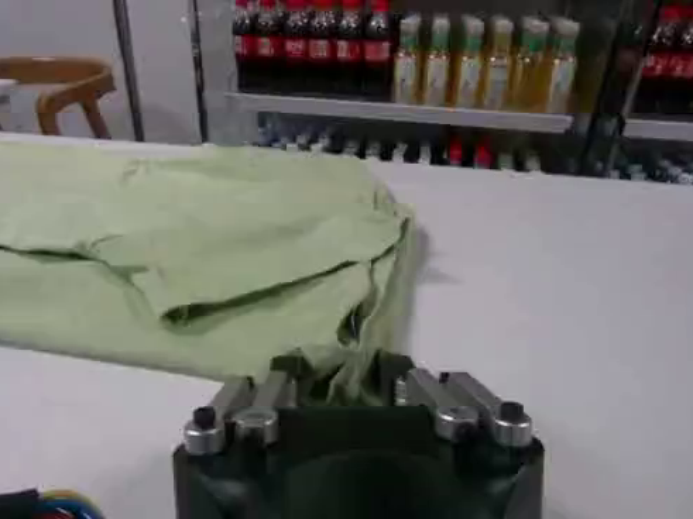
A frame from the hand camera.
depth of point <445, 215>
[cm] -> 40.8 centimeters
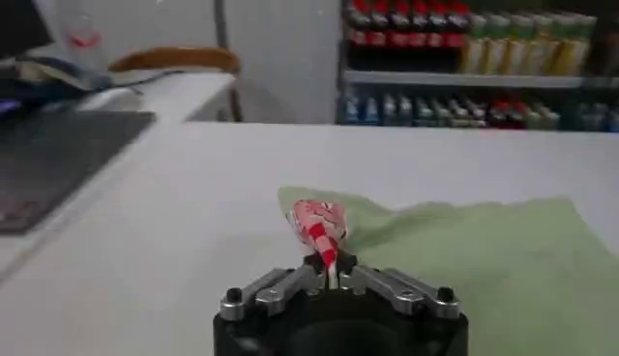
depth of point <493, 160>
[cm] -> 47.9 centimeters
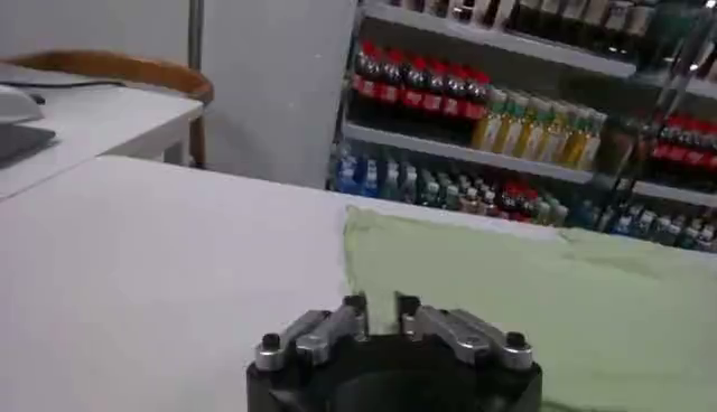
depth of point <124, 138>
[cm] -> 52.0 centimeters
